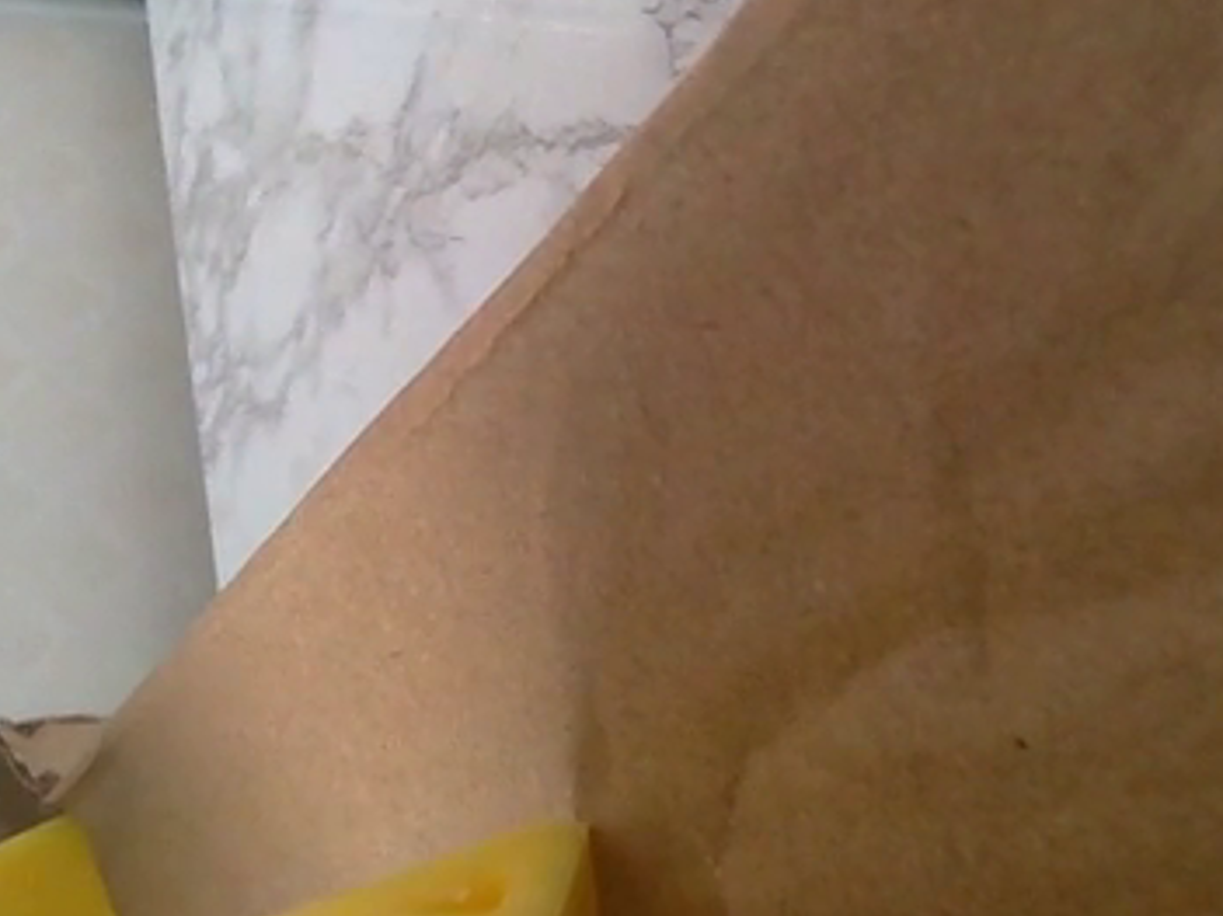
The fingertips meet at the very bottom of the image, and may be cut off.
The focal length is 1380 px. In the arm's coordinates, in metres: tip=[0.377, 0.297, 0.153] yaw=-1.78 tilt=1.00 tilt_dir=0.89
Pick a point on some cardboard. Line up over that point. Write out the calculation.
Cardboard: at (1120, 513)
Spot straight below the gripper: (722, 899)
Gap right in the image ≈ 0.037 m
Gap up in the image ≈ 0.030 m
Image right, in the arm's axes = (cos(yaw), sin(yaw)) = (cos(-1.78), sin(-1.78)) = (-0.208, -0.978)
Image up, in the arm's axes = (-sin(yaw), cos(yaw)) = (0.978, -0.208)
Move = gap right · image right + gap up · image up = 0.037 · (-0.208, -0.978) + 0.030 · (0.978, -0.208) = (0.022, -0.042) m
Target = tip + move = (0.377, 0.297) + (0.022, -0.042) = (0.399, 0.255) m
Length of the move = √(0.022² + (-0.042)²) = 0.047 m
Lined up before moving (within 0.02 m)? 0.047 ≥ 0.02, so no
